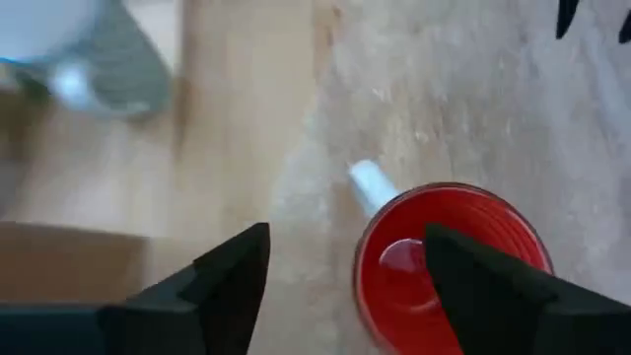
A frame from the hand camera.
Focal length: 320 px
Point (266, 146) is less than 0.5 metres from camera, true? Answer yes or no. -> yes
i need the depth for point (230, 155)
(Unit: metres) Roughly is fine. Tell me briefly. -> Roughly 0.30 metres.
how far between point (96, 167) and point (282, 298)
(Unit: metres) Roughly is fine. Tell me briefly. -> Roughly 0.22 metres.
Report the depth value at point (230, 247). (Unit: metres) Roughly is fine. Tell me briefly. -> Maybe 0.08 metres.
Now find how far point (230, 155) is from point (153, 122). (Unit: metres) Roughly is fine. Tell me briefly. -> They're about 0.09 metres apart.
What is the distance between the camera and point (282, 298)? (Unit: metres) Roughly is fine. Tell me briefly. -> Roughly 0.26 metres.
